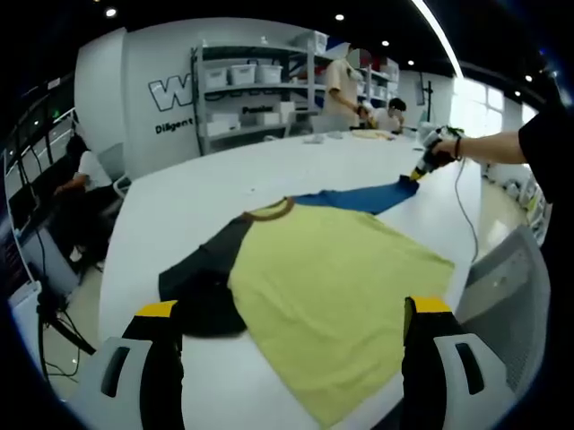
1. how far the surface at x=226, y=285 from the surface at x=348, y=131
1698 mm
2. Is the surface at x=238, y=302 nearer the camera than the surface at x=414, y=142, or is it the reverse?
The surface at x=238, y=302
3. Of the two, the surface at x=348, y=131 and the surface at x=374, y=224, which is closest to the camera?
The surface at x=374, y=224
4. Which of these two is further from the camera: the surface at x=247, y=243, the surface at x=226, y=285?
The surface at x=247, y=243
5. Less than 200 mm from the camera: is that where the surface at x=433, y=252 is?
No
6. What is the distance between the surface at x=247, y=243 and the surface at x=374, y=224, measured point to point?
283 mm
